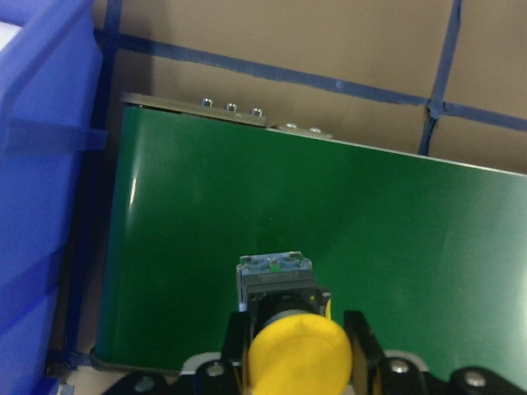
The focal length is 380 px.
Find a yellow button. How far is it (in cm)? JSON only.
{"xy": [300, 354], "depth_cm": 12.3}
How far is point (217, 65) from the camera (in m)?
0.28
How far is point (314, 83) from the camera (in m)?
0.28
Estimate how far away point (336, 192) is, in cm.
22.5
